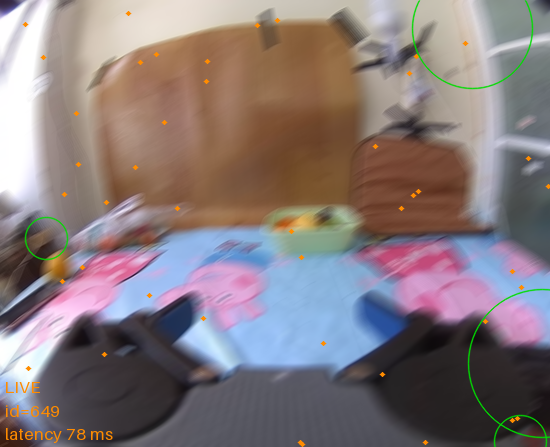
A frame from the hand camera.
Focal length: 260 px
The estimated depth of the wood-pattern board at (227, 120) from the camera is fifty-eight centimetres.
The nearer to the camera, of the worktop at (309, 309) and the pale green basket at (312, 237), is the worktop.
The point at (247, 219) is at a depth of sixty-seven centimetres.
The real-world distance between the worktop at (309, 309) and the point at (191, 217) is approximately forty-eight centimetres.
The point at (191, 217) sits sixty-seven centimetres from the camera.
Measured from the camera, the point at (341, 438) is four centimetres away.
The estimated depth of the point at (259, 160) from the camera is sixty-two centimetres.
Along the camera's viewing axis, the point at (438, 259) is forty centimetres out.
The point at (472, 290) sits thirty centimetres from the camera.
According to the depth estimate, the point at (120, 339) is eight centimetres from the camera.
